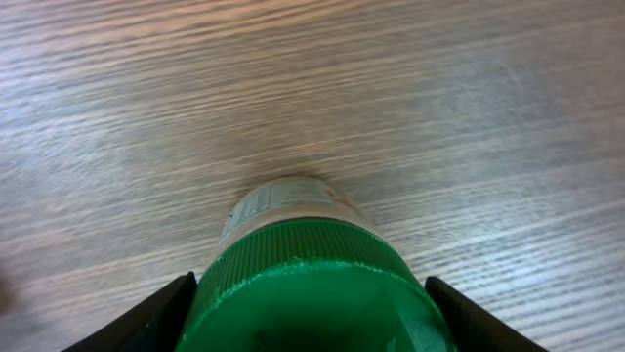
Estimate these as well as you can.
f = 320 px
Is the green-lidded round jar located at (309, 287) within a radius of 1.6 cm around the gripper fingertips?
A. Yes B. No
B. No

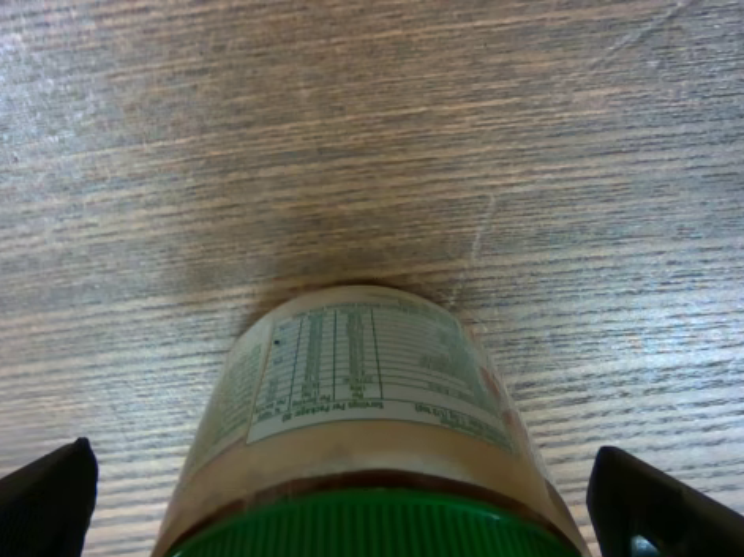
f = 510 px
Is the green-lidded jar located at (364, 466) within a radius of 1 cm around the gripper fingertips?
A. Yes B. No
B. No

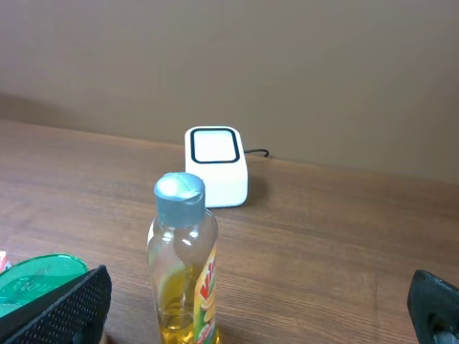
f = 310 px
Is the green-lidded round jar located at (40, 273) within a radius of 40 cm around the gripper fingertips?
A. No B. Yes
B. Yes

